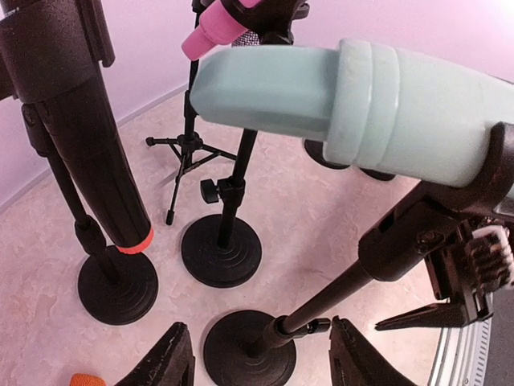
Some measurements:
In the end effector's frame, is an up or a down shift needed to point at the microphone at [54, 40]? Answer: Up.
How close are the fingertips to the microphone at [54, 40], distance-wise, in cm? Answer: 13.3 centimetres.
